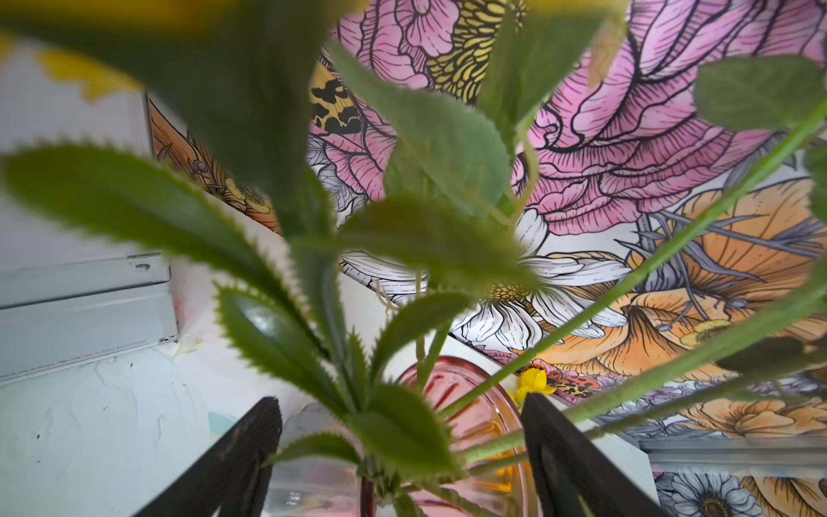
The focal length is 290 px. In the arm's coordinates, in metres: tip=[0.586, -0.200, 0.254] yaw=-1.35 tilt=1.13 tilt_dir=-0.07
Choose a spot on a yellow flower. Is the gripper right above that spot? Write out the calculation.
Yellow flower: pixel (707, 327)
Where the gripper would land: (271, 440)
Error right in the picture ~ 0.384 m
Error up in the picture ~ 0.096 m
Picture right, in the arm's axes = (cos(yaw), sin(yaw)) = (cos(-1.35), sin(-1.35)) = (0.219, -0.976)
Picture up, in the arm's axes = (-sin(yaw), cos(yaw)) = (0.976, 0.219)
Move = error right * picture right + error up * picture up = 0.384 * (0.219, -0.976) + 0.096 * (0.976, 0.219) = (0.178, -0.354) m
Goal = tip + move = (0.586, -0.200) + (0.178, -0.354) = (0.764, -0.554) m
Distance to move = sqrt(0.178**2 + (-0.354)**2) = 0.396 m
Lined up (within 0.02 m)? 0.396 >= 0.02, so no
